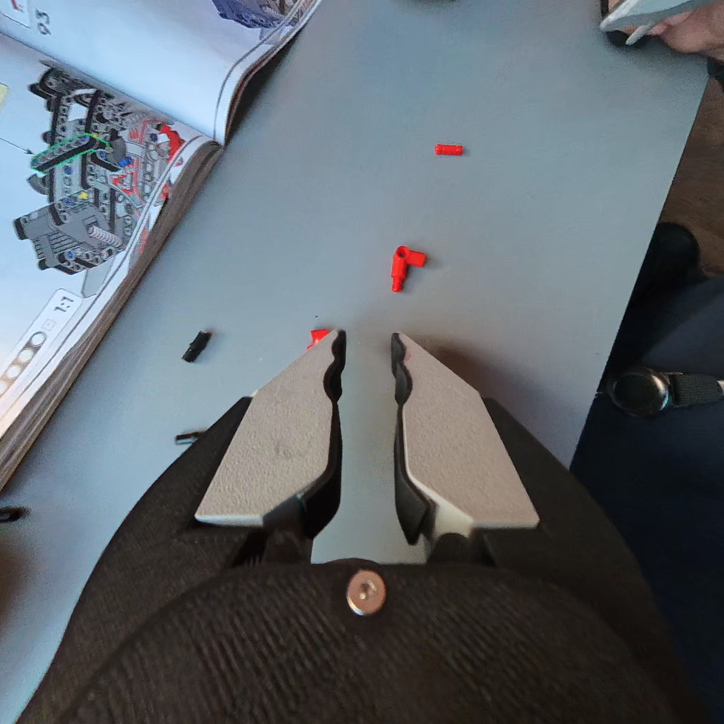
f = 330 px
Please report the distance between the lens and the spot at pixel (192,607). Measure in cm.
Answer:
Approximately 4.9cm.
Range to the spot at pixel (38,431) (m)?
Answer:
Roughly 0.148m.
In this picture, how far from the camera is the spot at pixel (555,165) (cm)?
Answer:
That's 19.2cm.
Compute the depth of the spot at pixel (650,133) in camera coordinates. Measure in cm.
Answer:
I'd say 20.1cm.
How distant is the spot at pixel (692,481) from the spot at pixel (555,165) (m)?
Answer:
~0.188m
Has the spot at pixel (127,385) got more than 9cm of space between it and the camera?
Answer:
yes
